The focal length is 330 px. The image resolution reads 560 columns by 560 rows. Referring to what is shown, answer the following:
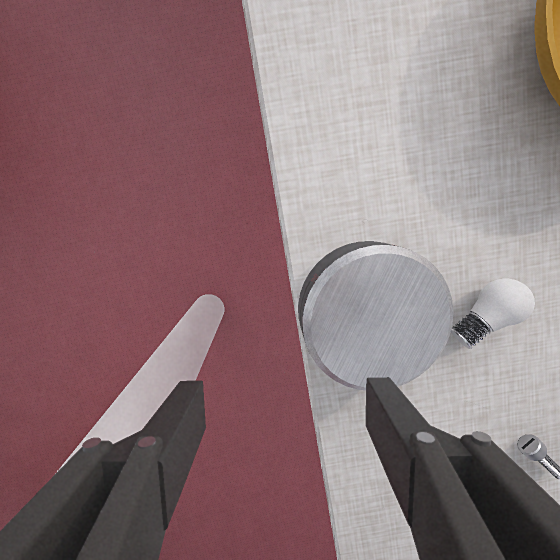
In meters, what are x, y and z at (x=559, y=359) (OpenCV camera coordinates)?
(0.193, 0.055, 0.228)

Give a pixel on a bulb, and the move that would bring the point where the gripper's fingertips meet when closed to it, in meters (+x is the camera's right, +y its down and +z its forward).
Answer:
[495, 311], offset (0.125, -0.032, 0.060)

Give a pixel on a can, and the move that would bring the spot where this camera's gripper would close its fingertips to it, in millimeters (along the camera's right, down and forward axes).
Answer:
(374, 313), offset (49, -32, 45)

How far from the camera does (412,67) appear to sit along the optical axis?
0.619 feet

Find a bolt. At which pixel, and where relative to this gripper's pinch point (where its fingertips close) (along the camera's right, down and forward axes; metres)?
(537, 453), offset (0.173, 0.067, 0.090)

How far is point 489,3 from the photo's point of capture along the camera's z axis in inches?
7.24

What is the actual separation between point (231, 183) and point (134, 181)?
261mm

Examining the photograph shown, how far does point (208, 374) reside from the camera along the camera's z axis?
1012 millimetres

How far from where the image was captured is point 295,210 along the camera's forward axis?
201 mm

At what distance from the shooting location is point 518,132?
198 mm

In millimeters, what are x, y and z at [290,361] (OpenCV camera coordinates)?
(32, 250, 1015)

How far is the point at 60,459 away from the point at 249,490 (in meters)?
0.61

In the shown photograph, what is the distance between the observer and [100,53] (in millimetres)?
832

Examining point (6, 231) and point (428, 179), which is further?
point (6, 231)

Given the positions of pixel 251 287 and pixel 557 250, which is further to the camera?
pixel 251 287

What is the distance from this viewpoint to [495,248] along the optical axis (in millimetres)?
211

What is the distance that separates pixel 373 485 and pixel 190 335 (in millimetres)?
475

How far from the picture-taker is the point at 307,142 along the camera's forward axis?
0.636 feet

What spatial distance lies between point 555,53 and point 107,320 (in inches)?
41.45

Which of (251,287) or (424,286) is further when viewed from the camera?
(251,287)
